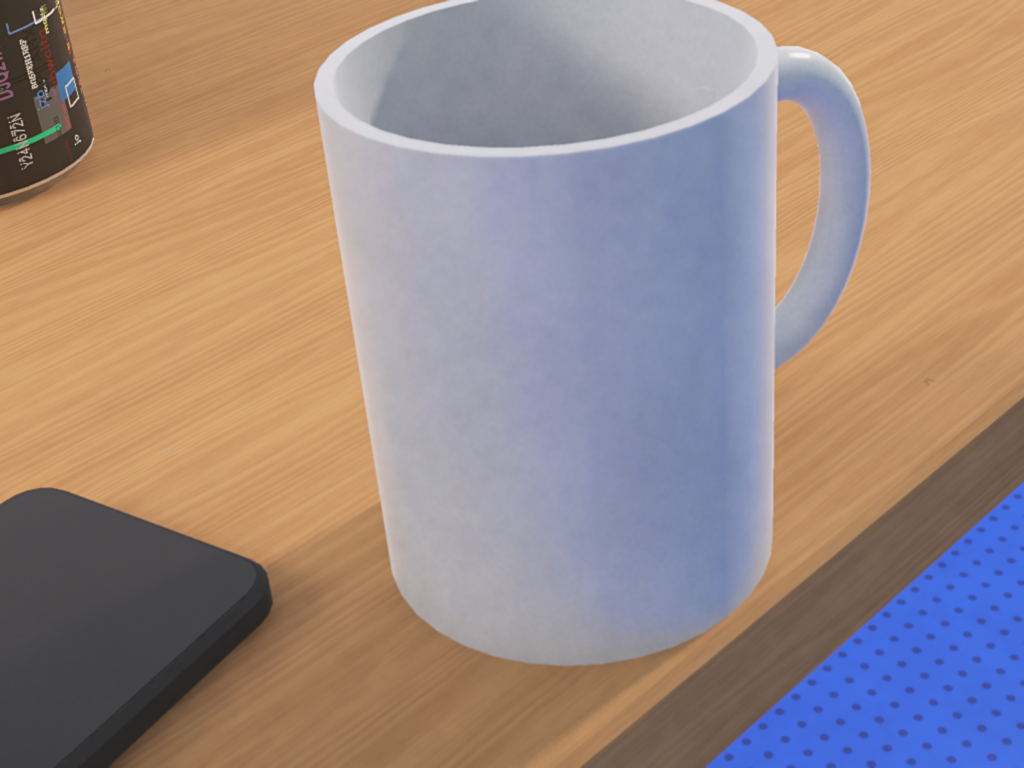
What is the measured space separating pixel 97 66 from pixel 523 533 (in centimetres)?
36.4

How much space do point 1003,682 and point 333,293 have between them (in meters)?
1.277

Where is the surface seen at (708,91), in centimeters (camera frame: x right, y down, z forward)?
(3.5, -5.2, 27.5)

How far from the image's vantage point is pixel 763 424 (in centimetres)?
27.0

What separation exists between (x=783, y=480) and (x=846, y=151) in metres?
0.068

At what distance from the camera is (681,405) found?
248mm

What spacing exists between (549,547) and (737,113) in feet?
0.259

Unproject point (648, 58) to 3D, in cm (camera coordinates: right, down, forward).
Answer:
(2.5, -6.0, 28.2)

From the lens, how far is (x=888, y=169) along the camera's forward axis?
43.1 cm

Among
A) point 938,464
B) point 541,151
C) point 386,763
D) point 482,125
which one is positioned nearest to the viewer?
point 541,151

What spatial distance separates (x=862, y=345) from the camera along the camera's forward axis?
13.94 inches

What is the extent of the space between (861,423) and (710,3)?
0.104 metres

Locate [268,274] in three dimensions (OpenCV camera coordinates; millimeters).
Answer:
(-65, -29, 409)

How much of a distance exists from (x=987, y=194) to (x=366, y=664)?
0.230 metres

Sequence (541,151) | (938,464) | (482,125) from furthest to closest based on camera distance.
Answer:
(938,464)
(482,125)
(541,151)

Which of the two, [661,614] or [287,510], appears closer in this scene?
[661,614]

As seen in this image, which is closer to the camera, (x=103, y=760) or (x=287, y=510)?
(x=103, y=760)

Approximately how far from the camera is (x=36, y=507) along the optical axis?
0.313 meters

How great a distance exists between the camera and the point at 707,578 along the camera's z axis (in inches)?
10.67

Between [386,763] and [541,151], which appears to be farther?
[386,763]

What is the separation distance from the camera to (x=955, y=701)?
149.7 centimetres

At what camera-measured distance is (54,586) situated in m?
0.291

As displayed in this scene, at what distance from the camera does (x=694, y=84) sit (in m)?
0.277
